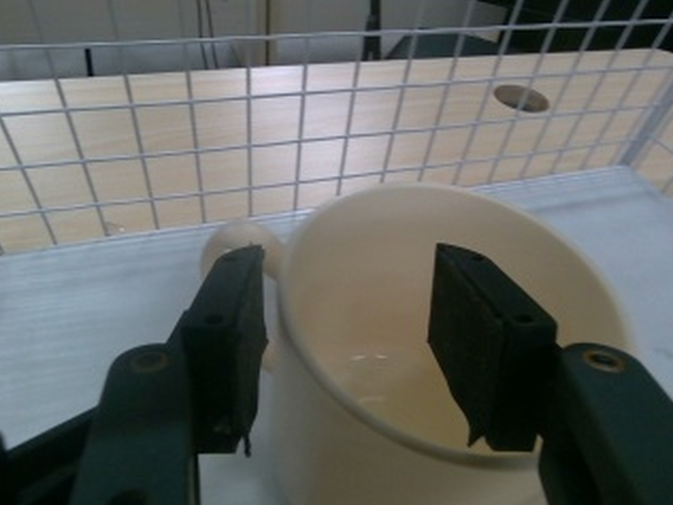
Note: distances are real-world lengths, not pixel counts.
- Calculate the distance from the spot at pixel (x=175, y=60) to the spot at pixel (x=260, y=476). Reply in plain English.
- The real-world distance between the spot at pixel (x=175, y=60) and the spot at pixel (x=260, y=476) is approximately 157cm.
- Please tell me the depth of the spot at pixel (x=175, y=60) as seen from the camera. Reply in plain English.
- The spot at pixel (x=175, y=60) sits 147cm from the camera.
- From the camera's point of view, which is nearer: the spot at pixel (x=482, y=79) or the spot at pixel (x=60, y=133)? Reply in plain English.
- From the camera's viewpoint, the closer of the spot at pixel (x=482, y=79) and the spot at pixel (x=60, y=133) is the spot at pixel (x=482, y=79).
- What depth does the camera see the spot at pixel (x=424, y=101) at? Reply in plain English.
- The distance between the lens and the spot at pixel (x=424, y=101) is 39cm.
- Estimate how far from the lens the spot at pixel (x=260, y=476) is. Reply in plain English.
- The spot at pixel (x=260, y=476) appears at a camera distance of 16cm.
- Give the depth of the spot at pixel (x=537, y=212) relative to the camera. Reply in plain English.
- The distance from the camera to the spot at pixel (x=537, y=212) is 29cm.
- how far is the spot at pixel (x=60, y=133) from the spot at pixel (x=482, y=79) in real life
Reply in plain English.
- The estimated distance from the spot at pixel (x=60, y=133) to the spot at pixel (x=482, y=79) is 27cm.
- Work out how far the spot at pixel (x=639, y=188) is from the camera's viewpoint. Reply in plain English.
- The camera is separated from the spot at pixel (x=639, y=188) by 32cm.
